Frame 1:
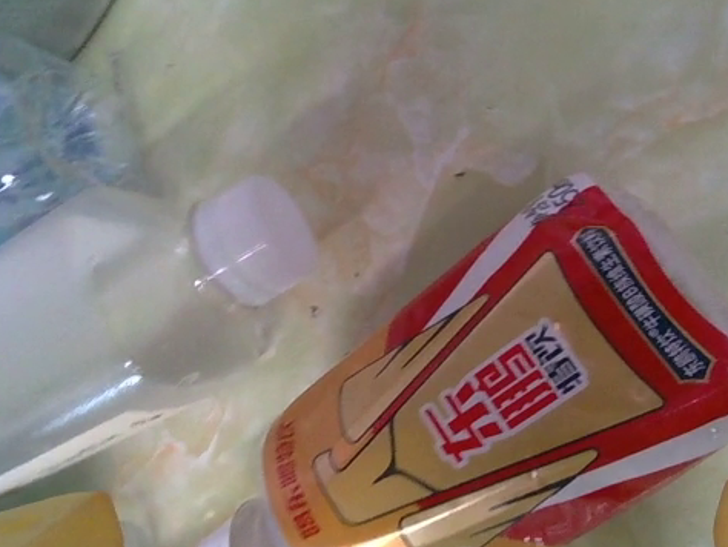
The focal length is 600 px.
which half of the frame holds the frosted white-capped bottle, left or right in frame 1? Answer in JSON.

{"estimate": "left"}

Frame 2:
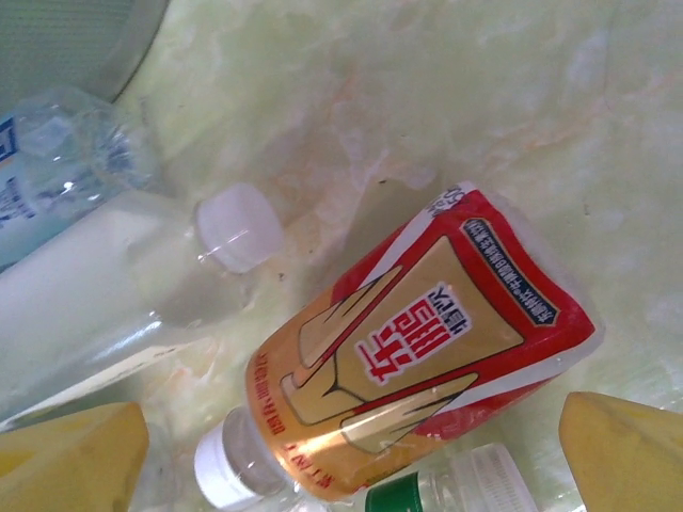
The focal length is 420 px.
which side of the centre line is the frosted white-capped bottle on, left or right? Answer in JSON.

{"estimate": "left"}

